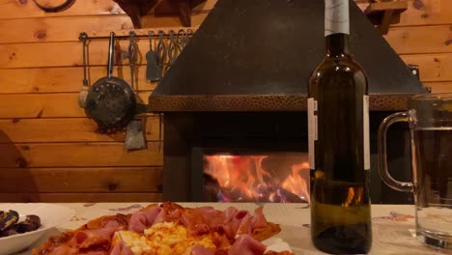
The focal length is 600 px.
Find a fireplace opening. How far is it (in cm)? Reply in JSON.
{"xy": [256, 178], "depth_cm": 263.2}
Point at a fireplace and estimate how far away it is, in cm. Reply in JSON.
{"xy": [262, 150], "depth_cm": 256.5}
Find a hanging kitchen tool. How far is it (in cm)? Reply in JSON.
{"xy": [135, 123], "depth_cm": 311.7}
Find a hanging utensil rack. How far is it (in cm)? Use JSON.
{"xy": [141, 33], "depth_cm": 313.5}
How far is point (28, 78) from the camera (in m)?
3.26
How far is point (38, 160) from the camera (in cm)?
325.4
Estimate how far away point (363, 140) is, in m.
1.61
